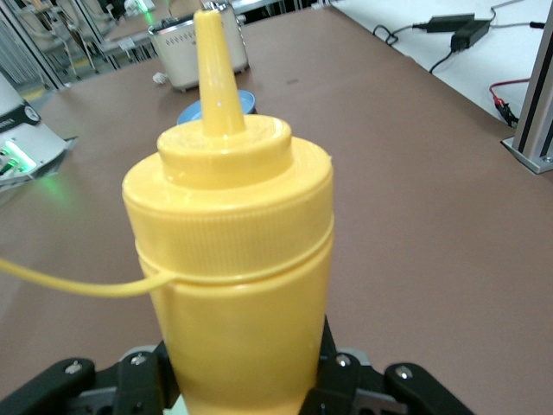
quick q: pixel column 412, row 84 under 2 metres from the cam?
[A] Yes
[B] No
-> A
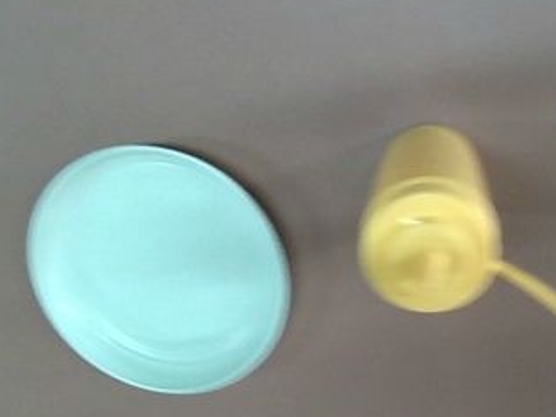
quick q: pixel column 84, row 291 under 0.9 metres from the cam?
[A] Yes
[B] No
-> A
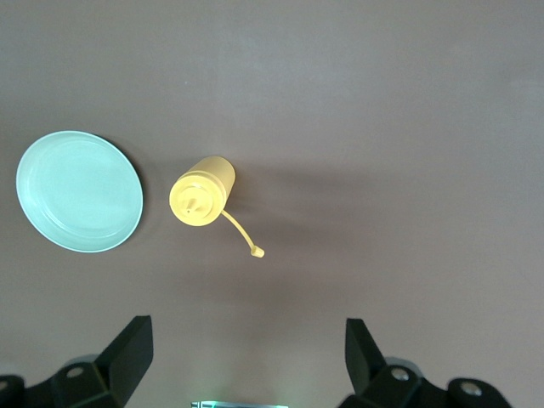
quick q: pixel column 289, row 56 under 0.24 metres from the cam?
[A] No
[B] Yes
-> A
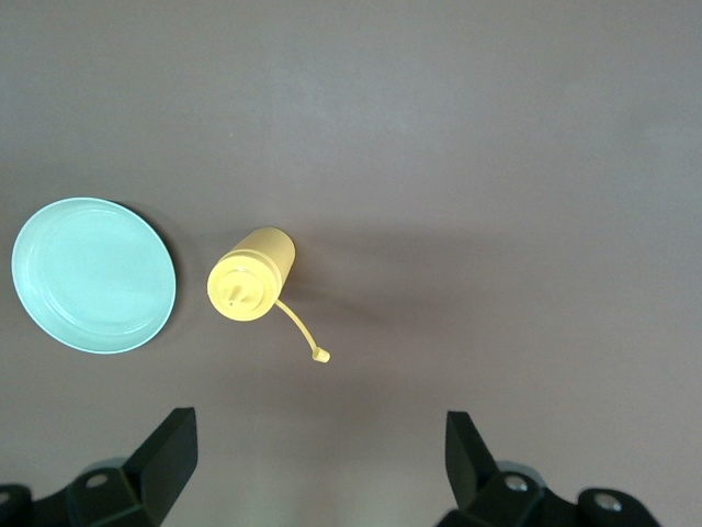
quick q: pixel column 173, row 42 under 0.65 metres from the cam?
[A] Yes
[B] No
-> A
